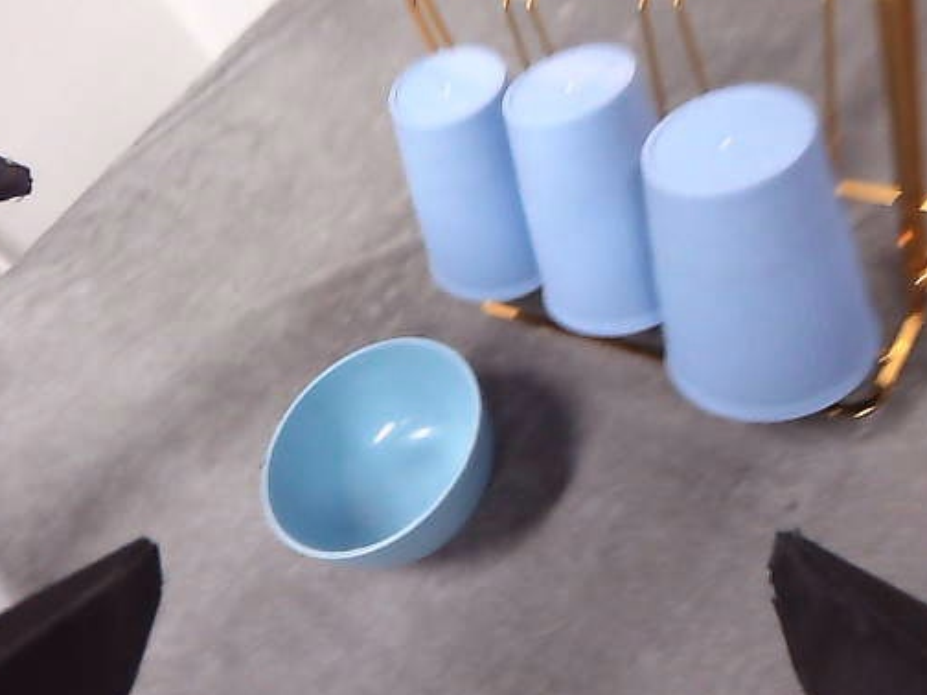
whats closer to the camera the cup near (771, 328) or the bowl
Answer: the cup
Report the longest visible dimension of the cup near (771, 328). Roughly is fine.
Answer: ~13cm
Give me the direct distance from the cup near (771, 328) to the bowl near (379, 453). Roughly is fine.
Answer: ~22cm
